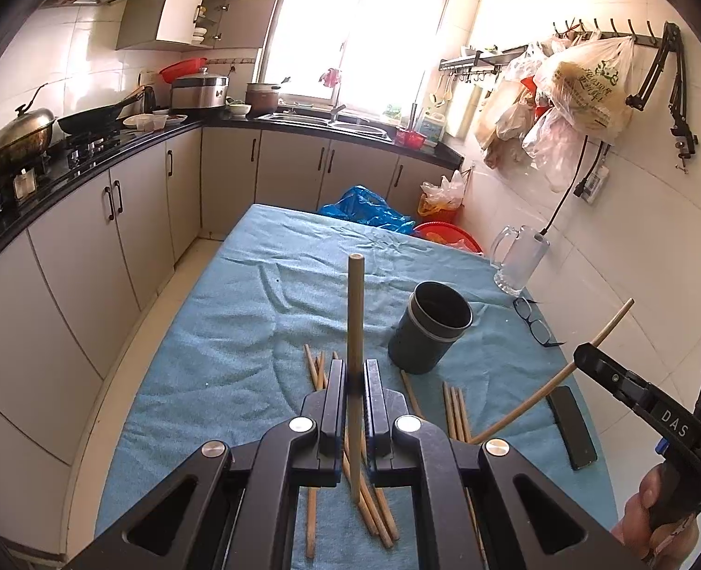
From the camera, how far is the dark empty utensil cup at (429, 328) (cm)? 31.1cm.
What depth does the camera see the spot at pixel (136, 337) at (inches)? 40.2in.
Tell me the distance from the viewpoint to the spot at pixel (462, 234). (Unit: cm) 105.5cm.
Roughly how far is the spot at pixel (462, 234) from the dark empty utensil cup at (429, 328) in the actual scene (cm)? 86.0cm.
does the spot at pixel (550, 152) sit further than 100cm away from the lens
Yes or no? No.
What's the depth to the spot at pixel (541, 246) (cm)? 52.2cm.
